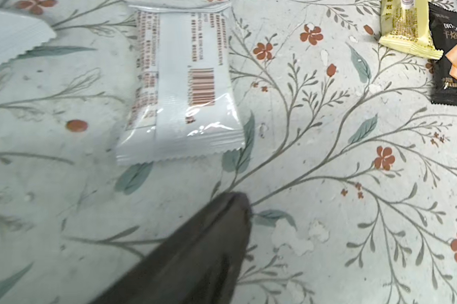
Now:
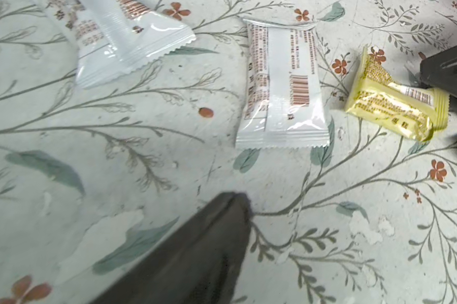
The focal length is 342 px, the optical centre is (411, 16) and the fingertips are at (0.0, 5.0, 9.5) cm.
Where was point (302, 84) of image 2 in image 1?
[205, 79]
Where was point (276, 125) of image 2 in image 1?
[171, 132]
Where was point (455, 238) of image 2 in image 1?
[403, 232]
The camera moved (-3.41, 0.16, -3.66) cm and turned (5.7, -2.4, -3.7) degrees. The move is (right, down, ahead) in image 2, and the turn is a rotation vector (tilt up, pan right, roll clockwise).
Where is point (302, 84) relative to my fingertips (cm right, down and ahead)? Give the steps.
Match in image 1: (205, 79)
Lens distortion: small
Without the rotation = (205, 79) rotated by (-5.7, 2.4, 3.7) degrees = (215, 100)
Disparity in x = 215 − 302 = -87 px
Pixels from centre = 215 − 411 = -196 px
Depth = (focal length × move right − pixels from centre × move ahead) / disparity = (342 × (-3.41) − (-196) × (-3.66)) / (-87) = (-1166.22 − 717.36) / (-87) = -1883.58 / (-87) = 21.7 cm
Right of the camera ≈ -6.9 cm
Down from the camera ≈ 4.1 cm
From the fingertips = (right, down, depth) − fingertips = (-6.9, 4.1, 21.7) − (0.0, 5.0, 9.5) = (-6.9, -0.9, 12.2) cm
Would closing now pinch that exact spot? no
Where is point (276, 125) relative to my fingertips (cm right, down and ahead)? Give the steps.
Match in image 1: (171, 132)
Lens distortion: small
Without the rotation = (171, 132) rotated by (-5.7, 2.4, 3.7) degrees = (175, 152)
Disparity in x = 175 − 276 = -101 px
Pixels from centre = 175 − 411 = -236 px
Depth = (focal length × move right − pixels from centre × move ahead) / disparity = (342 × (-3.41) − (-236) × (-3.66)) / (-101) = (-1166.22 − 863.76) / (-101) = -2029.98 / (-101) = 20.1 cm
Right of the camera ≈ -7.9 cm
Down from the camera ≈ 6.0 cm
From the fingertips = (right, down, depth) − fingertips = (-7.9, 6.0, 20.1) − (0.0, 5.0, 9.5) = (-7.9, 1.0, 10.6) cm
Would closing now pinch that exact spot? no
